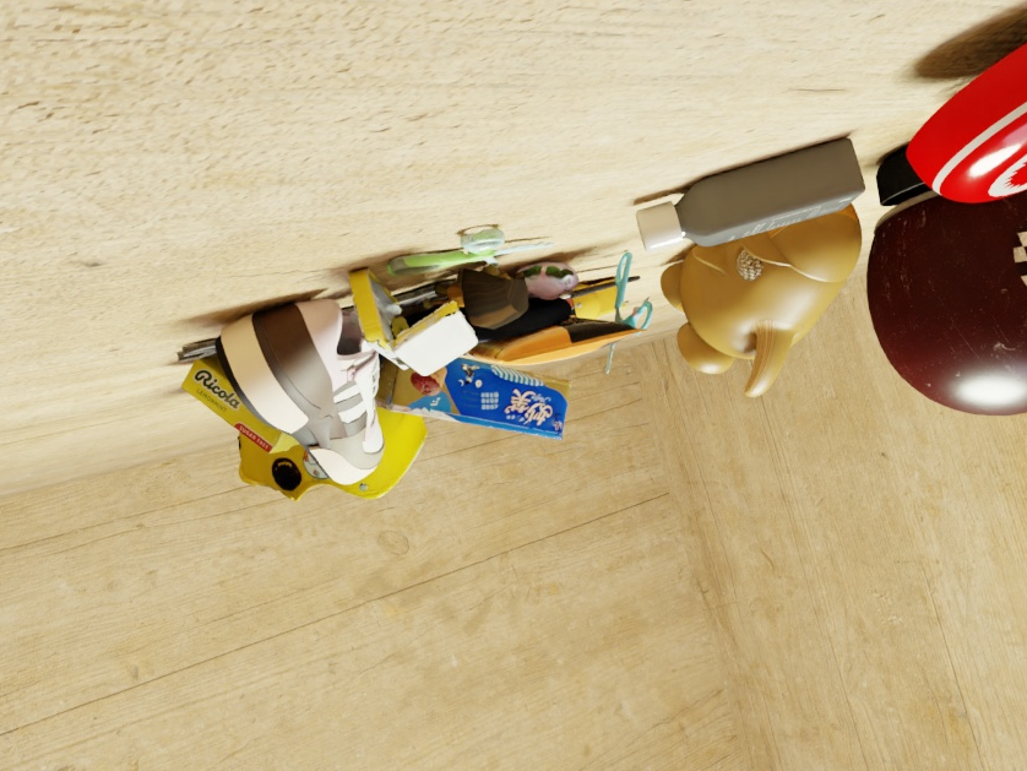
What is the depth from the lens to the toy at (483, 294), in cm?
101.8
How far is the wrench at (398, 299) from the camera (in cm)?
105.7
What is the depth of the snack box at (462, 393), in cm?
123.9
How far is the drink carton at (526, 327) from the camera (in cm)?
131.4
